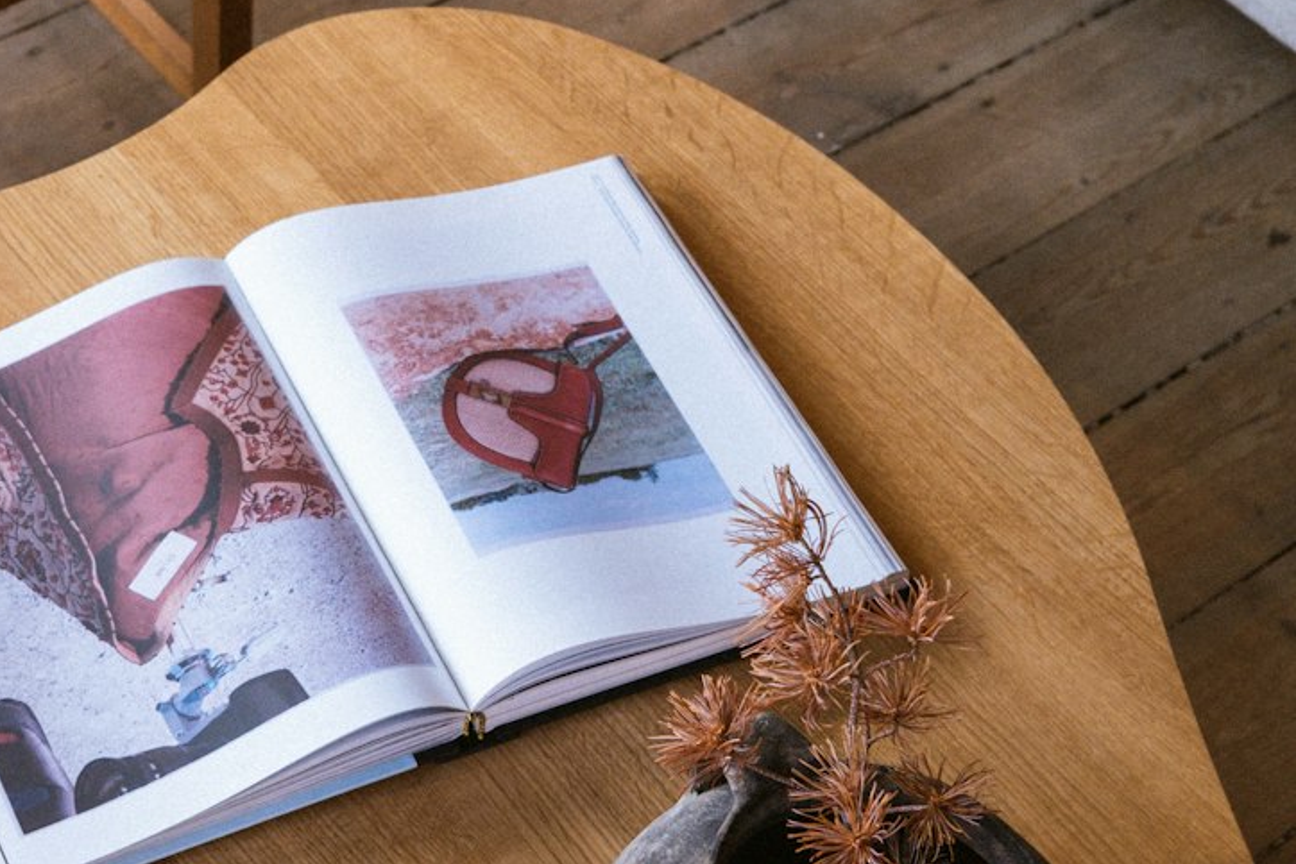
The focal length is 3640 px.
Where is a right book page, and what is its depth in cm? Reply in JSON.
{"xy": [537, 426], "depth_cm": 160.7}
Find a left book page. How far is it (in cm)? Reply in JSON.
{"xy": [113, 587], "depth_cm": 155.6}
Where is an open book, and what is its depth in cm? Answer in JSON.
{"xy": [299, 514], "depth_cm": 156.9}
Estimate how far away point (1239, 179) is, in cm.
235.9
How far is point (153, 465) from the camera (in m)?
1.592
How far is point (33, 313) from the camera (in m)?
1.674
